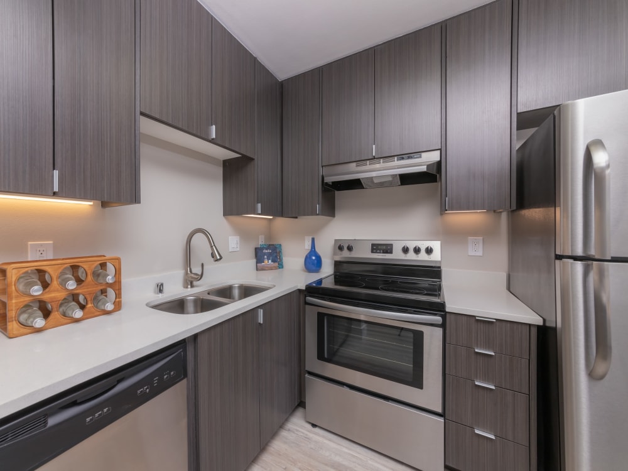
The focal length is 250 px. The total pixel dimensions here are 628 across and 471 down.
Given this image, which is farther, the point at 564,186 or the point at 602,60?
the point at 602,60

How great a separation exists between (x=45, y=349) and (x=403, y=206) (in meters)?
2.02

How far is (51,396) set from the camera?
64cm

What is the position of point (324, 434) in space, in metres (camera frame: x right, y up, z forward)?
(0.07, -1.29, 1.61)

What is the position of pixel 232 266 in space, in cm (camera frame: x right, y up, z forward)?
(-66, -25, 203)

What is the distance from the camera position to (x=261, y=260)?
7.46 ft

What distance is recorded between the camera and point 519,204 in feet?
4.75

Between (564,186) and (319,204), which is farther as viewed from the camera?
(319,204)

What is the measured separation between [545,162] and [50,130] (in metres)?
1.96

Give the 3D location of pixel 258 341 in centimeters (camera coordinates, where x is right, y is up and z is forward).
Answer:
(-30, -57, 135)

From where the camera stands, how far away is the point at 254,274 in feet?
6.98

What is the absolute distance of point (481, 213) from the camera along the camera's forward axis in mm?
1704

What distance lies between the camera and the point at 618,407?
0.89m

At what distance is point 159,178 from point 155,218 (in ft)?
0.81

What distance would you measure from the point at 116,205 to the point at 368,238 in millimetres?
1670

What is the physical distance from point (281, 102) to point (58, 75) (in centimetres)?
150

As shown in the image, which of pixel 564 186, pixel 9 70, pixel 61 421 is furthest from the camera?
pixel 564 186

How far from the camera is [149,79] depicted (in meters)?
1.14

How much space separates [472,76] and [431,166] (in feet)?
1.80

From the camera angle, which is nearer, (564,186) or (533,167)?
(564,186)

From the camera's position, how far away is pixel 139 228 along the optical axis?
142 cm

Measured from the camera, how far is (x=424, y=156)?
62.7 inches

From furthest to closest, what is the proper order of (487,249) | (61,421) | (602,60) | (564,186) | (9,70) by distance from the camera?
1. (487,249)
2. (602,60)
3. (564,186)
4. (9,70)
5. (61,421)
